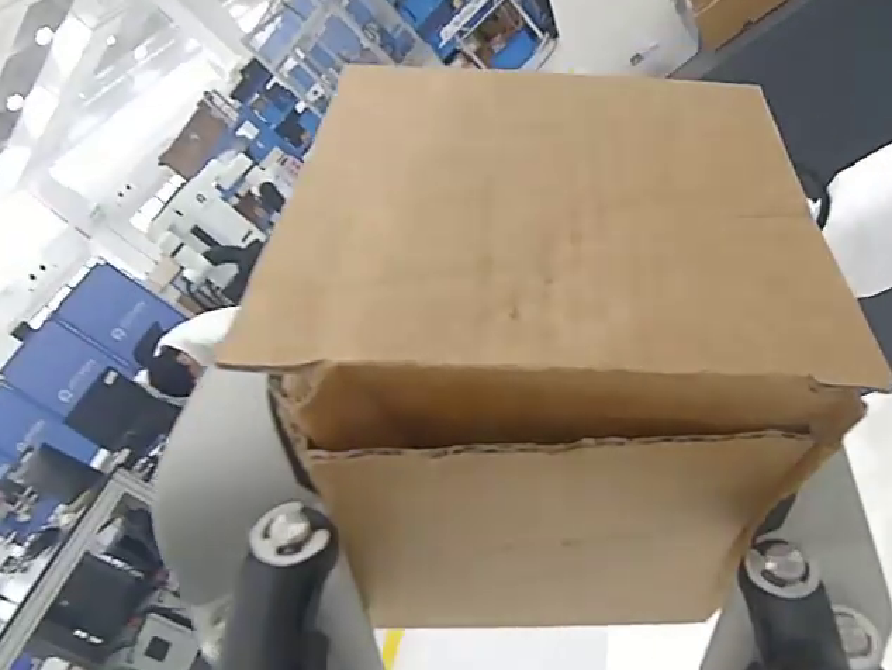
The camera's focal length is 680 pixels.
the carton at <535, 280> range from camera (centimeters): 9.0
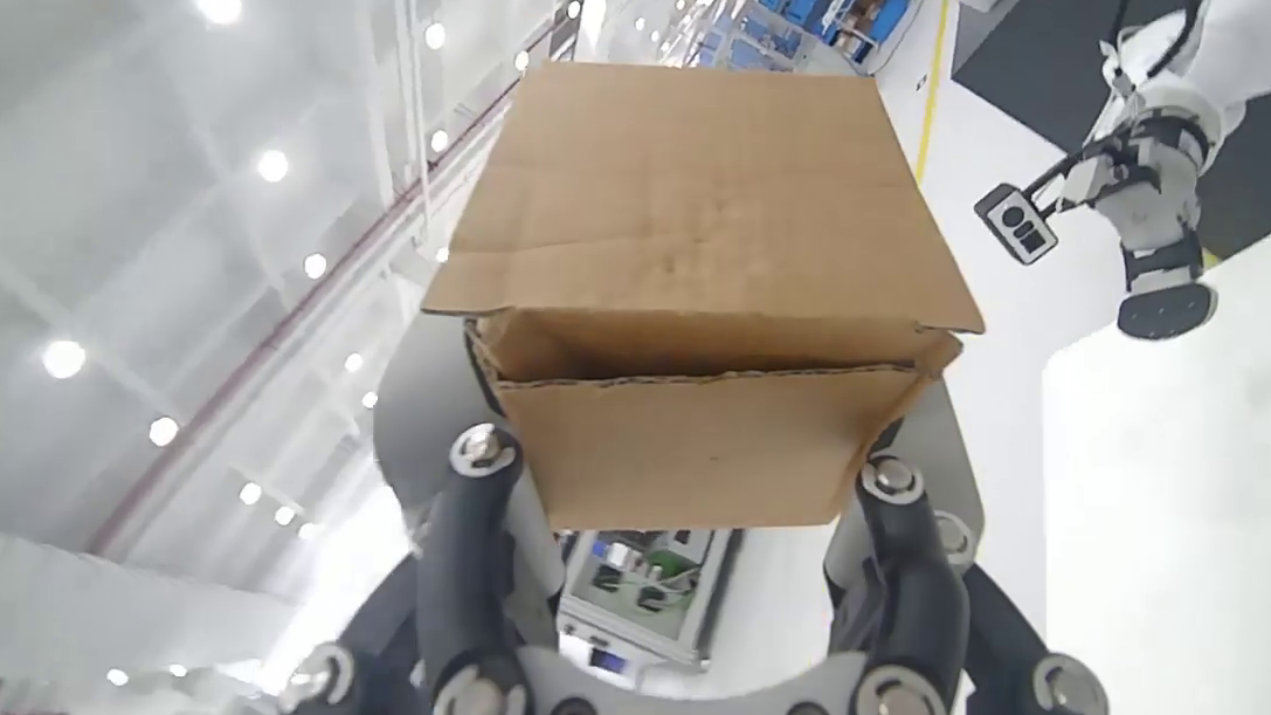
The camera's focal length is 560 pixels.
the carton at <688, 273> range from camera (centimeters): 8.9
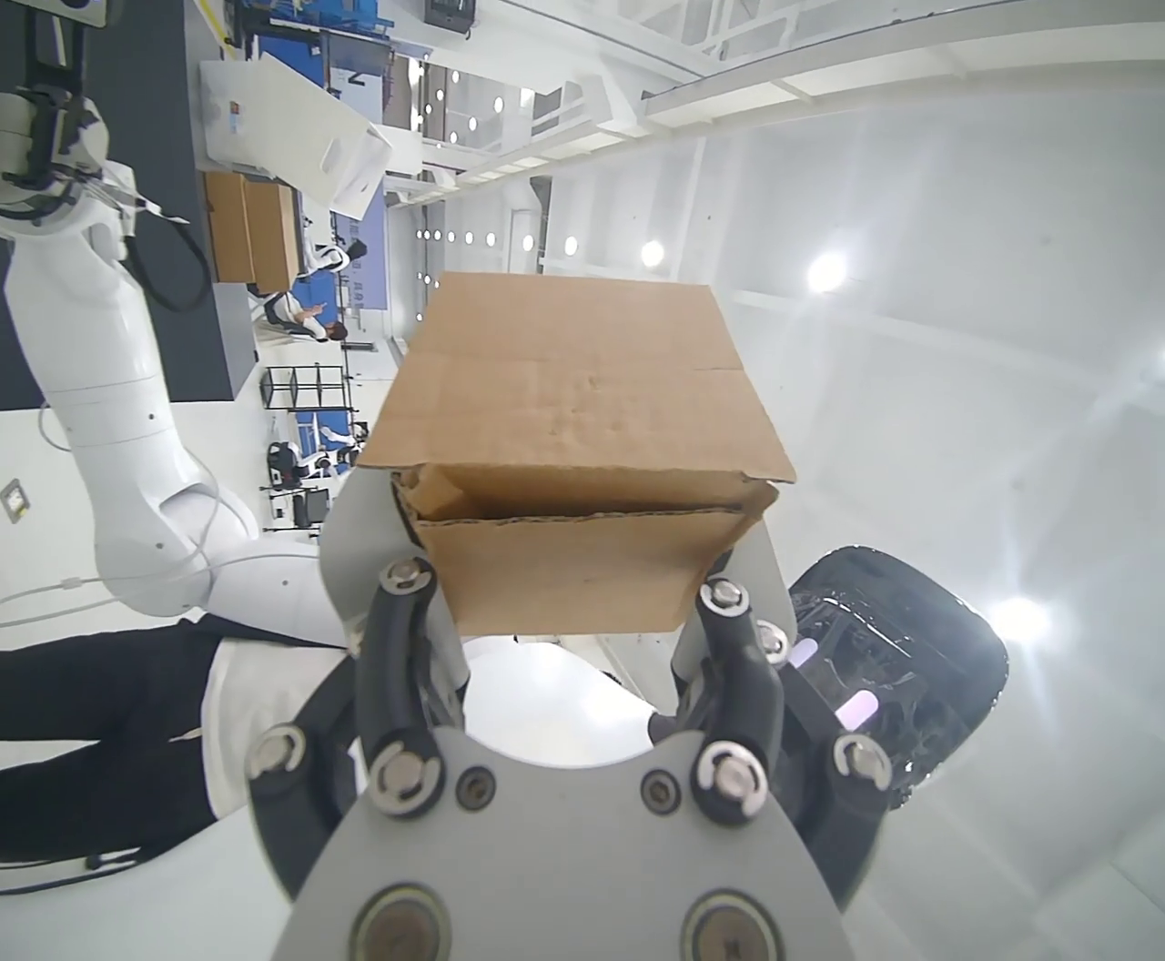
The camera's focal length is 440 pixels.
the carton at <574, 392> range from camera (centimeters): 9.2
